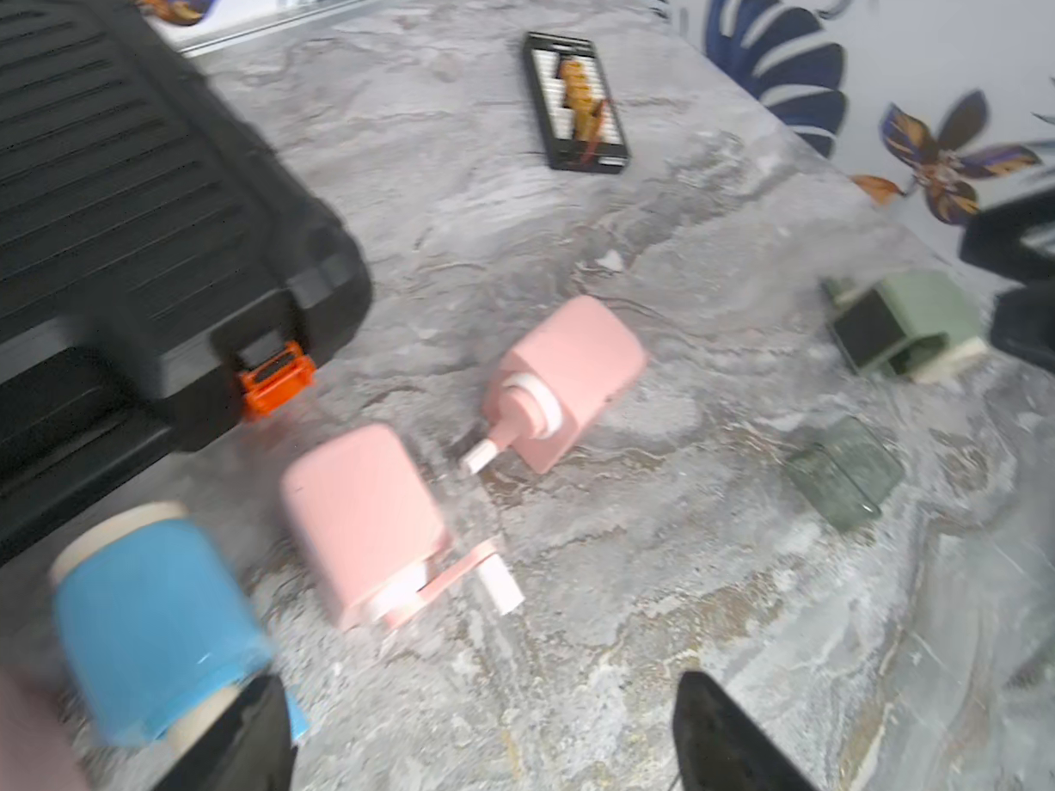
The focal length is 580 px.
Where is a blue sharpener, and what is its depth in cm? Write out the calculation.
Pixel: (155, 617)
Opposite edges: (97, 551), (198, 704)
Span in the image = √((198 − 97)² + (704 − 551)²) = 183 px
Physical span ≈ 6.2 cm
Distance = focal length × physical span / span in the image = 580 × 6.2 / 183 = 19.7 cm
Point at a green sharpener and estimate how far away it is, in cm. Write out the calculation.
Pixel: (907, 321)
Opposite edges: (899, 273), (915, 382)
Span in the image = √((915 − 899)² + (382 − 273)²) = 110 px
Physical span ≈ 8.4 cm
Distance = focal length × physical span / span in the image = 580 × 8.4 / 110 = 44.3 cm
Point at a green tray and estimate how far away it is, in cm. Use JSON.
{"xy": [844, 471], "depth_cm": 40.1}
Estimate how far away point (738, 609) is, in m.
0.34
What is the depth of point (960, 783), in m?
0.32
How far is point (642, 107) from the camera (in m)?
0.54
